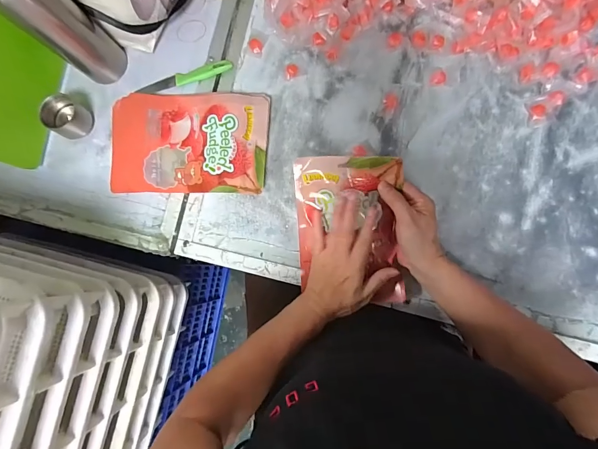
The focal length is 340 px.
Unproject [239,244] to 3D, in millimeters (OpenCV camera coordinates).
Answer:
(-97, 33, 553)

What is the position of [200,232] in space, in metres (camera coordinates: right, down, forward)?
(-0.163, 0.013, 0.563)

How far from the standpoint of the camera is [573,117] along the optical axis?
511 mm

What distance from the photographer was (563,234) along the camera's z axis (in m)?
0.493

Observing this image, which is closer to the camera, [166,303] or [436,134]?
[436,134]

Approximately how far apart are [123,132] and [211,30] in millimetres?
236

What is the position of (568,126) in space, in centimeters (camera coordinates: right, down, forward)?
(40.4, -14.6, 51.2)

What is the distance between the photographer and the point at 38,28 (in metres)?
0.462

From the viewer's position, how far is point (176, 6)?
58.8cm

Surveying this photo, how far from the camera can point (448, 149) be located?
522mm

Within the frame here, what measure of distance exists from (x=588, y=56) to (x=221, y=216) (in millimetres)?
606

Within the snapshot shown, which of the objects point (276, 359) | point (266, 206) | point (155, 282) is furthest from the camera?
point (155, 282)

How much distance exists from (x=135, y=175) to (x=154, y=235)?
10.6 cm

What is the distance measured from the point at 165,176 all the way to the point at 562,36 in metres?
0.639

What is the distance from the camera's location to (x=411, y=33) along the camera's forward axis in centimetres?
54.7

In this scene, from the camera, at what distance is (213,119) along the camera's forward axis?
0.550 metres

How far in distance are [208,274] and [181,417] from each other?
672 millimetres

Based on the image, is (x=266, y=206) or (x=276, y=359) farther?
(x=266, y=206)

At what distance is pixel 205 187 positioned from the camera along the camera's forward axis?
0.544 meters

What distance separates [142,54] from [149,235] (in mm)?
322

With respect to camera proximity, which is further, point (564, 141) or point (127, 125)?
point (127, 125)

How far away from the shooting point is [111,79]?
603 mm

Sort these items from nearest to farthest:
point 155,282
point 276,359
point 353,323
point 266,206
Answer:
point 276,359
point 353,323
point 266,206
point 155,282
